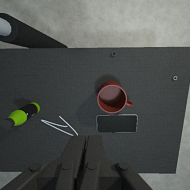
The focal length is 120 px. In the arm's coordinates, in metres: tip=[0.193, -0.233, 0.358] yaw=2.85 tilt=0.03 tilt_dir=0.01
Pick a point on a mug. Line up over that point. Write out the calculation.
Mug: at (112, 97)
Where the gripper would land: (100, 82)
Offset right in the picture ≈ 0.047 m
Offset up in the picture ≈ -0.057 m
Picture right, in the arm's axes = (cos(yaw), sin(yaw)) = (cos(2.85), sin(2.85)) = (-0.958, 0.287)
Picture up, in the arm's axes = (-sin(yaw), cos(yaw)) = (-0.287, -0.958)
Move = offset right · picture right + offset up · picture up = 0.047 · (-0.958, 0.287) + (-0.057) · (-0.287, -0.958) = (-0.029, 0.068) m
New position = tip + move = (0.193, -0.233) + (-0.029, 0.068) = (0.164, -0.165) m
Distance to move = √((-0.029)² + 0.068²) = 0.074 m
Already lined up (within 0.02 m)? 0.074 ≥ 0.02, so no
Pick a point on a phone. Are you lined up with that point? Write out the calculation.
Phone: at (117, 123)
Where the gripper would land: (100, 82)
Offset right in the picture ≈ 0.066 m
Offset up in the picture ≈ -0.161 m
Picture right, in the arm's axes = (cos(yaw), sin(yaw)) = (cos(2.85), sin(2.85)) = (-0.958, 0.287)
Picture up, in the arm's axes = (-sin(yaw), cos(yaw)) = (-0.287, -0.958)
Move = offset right · picture right + offset up · picture up = 0.066 · (-0.958, 0.287) + (-0.161) · (-0.287, -0.958) = (-0.017, 0.173) m
New position = tip + move = (0.193, -0.233) + (-0.017, 0.173) = (0.176, -0.060) m
Distance to move = √((-0.017)² + 0.173²) = 0.174 m
Lined up (within 0.02 m)? 0.174 ≥ 0.02, so no
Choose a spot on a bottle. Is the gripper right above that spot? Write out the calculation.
Bottle: at (21, 115)
Where the gripper would land: (100, 82)
Offset right in the picture ≈ -0.244 m
Offset up in the picture ≈ -0.091 m
Picture right, in the arm's axes = (cos(yaw), sin(yaw)) = (cos(2.85), sin(2.85)) = (-0.958, 0.287)
Picture up, in the arm's axes = (-sin(yaw), cos(yaw)) = (-0.287, -0.958)
Move = offset right · picture right + offset up · picture up = -0.244 · (-0.958, 0.287) + (-0.091) · (-0.287, -0.958) = (0.260, 0.017) m
New position = tip + move = (0.193, -0.233) + (0.260, 0.017) = (0.453, -0.216) m
Distance to move = √(0.260² + 0.017²) = 0.261 m
Lined up (within 0.02 m)? 0.261 ≥ 0.02, so no
